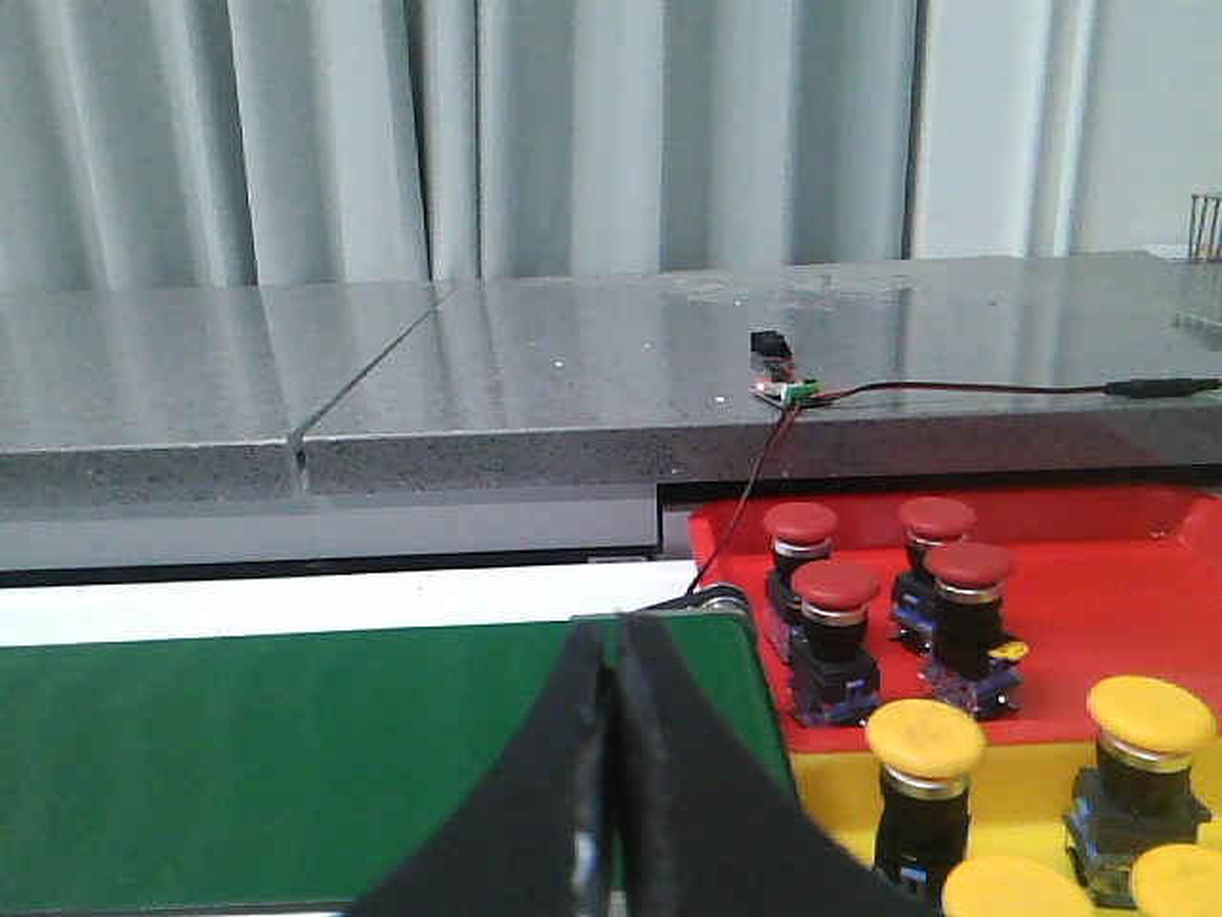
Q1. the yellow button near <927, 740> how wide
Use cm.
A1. 3.7

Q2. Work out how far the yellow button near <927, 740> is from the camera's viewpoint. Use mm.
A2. 309

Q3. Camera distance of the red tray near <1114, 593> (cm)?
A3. 54.1

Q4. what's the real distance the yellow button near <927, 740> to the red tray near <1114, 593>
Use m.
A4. 0.297

